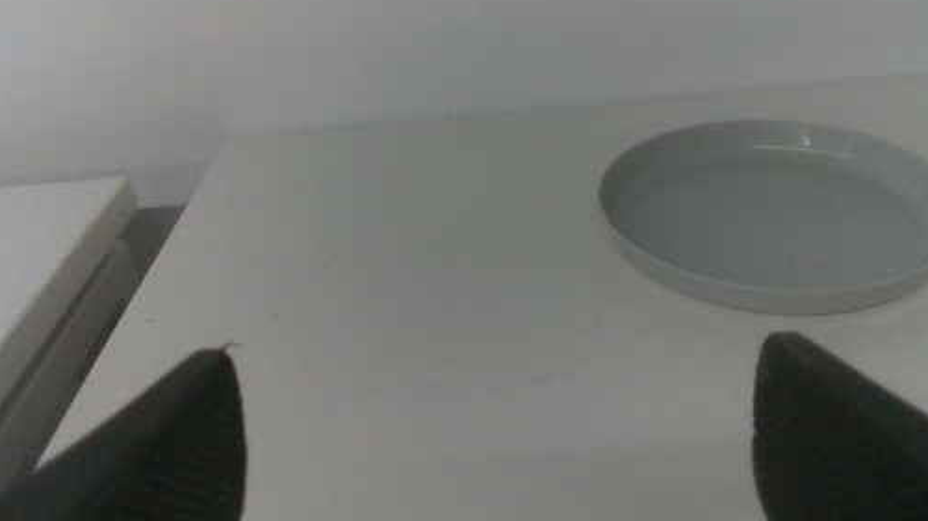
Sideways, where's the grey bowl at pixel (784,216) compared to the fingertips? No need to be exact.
From here, 0.18 m right.

